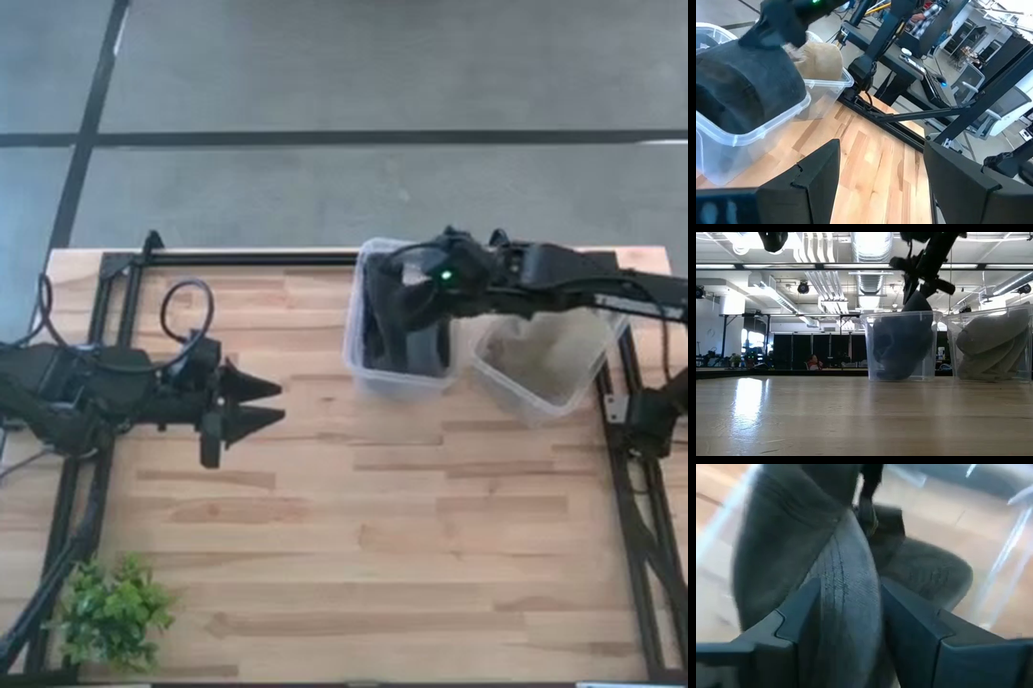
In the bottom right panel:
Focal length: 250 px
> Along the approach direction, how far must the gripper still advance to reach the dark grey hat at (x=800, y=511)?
2.1 inches from the fingertips.
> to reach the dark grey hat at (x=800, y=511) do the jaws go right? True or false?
false
